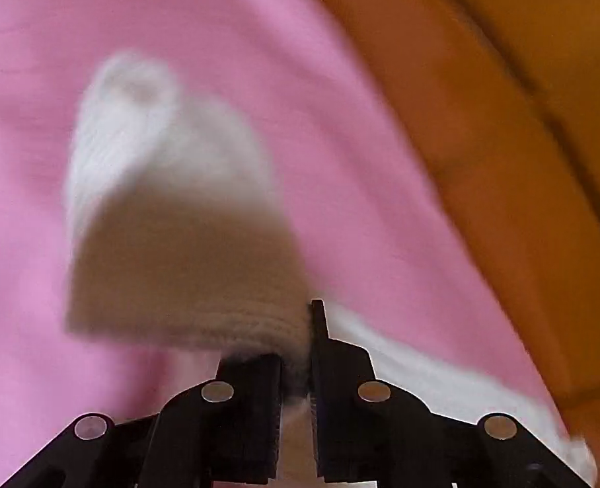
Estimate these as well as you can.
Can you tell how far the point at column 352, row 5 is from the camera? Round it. ~37 centimetres
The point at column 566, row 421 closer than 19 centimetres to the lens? no
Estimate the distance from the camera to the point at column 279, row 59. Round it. ~31 centimetres
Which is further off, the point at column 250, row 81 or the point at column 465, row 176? the point at column 465, row 176
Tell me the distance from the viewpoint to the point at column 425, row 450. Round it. ~6 centimetres
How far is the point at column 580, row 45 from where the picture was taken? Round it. ~28 centimetres
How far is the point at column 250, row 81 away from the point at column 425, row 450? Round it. ~26 centimetres
